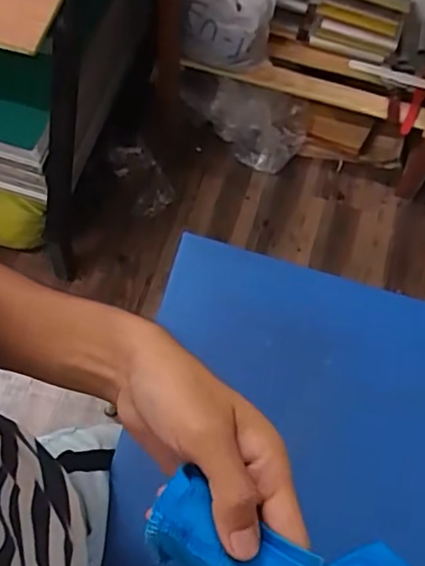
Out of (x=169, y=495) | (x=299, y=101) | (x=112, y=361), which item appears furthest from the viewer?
(x=299, y=101)

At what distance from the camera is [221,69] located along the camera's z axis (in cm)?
169.8

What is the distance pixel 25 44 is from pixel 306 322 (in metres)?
0.608

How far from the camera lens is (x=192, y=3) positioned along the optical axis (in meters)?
1.624

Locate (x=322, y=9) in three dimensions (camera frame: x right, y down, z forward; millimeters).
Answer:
(281, -708, 1744)

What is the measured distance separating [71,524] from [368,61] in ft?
5.204

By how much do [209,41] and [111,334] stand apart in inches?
58.25

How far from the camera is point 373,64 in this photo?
1765 millimetres

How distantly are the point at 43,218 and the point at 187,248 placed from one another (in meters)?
0.884

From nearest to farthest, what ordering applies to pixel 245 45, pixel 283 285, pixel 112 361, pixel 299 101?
pixel 112 361 < pixel 283 285 < pixel 245 45 < pixel 299 101

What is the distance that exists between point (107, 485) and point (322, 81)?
141.2 centimetres

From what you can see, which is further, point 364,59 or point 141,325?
point 364,59

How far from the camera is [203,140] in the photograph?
6.301 feet

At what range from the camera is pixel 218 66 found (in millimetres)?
1689

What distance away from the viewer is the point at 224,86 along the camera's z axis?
70.08 inches

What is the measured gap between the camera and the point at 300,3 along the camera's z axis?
1.797m

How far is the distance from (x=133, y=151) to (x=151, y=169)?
86mm

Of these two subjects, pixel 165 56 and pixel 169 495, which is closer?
pixel 169 495

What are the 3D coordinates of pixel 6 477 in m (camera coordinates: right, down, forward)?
(-0.143, 0.136, 0.398)

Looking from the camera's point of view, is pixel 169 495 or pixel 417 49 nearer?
pixel 169 495

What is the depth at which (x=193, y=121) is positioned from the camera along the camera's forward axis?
190.2 centimetres

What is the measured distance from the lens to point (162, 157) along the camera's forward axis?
6.556 ft

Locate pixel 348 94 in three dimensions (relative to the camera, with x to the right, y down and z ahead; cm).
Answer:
(36.0, -49.9, 176.5)
